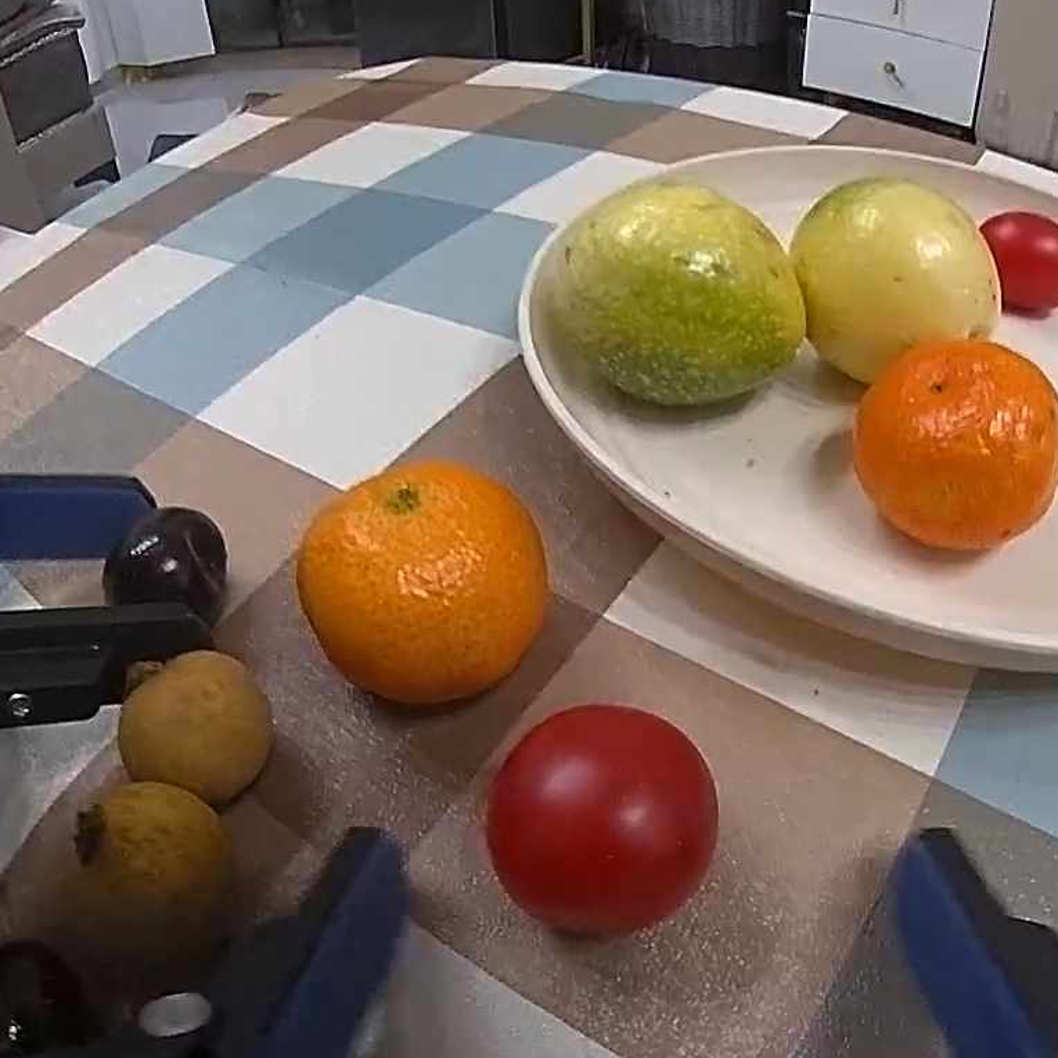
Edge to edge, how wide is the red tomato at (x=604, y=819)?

Somewhere near 3.0 centimetres.

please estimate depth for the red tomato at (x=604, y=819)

The depth is 10.2 centimetres.

